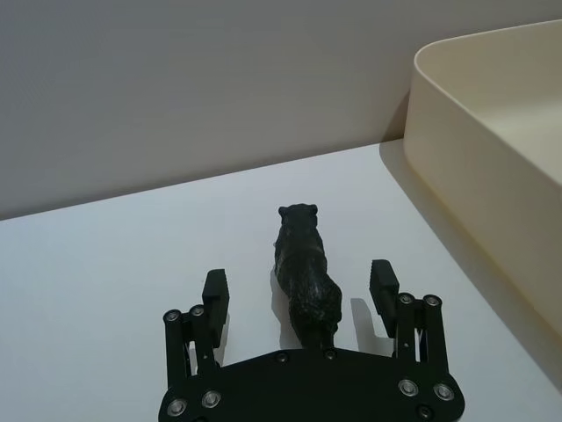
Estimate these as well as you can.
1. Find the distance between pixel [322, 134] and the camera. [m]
Roughly 0.292 m.
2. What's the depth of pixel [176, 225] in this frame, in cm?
Roughly 24.5 cm.
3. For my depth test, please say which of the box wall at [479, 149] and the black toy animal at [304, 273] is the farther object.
The box wall.
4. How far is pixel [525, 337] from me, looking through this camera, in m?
Roughly 0.188 m.
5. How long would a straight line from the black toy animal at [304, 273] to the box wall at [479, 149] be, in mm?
Roughly 129 mm.
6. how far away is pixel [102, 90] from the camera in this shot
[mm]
Roughly 213 mm.
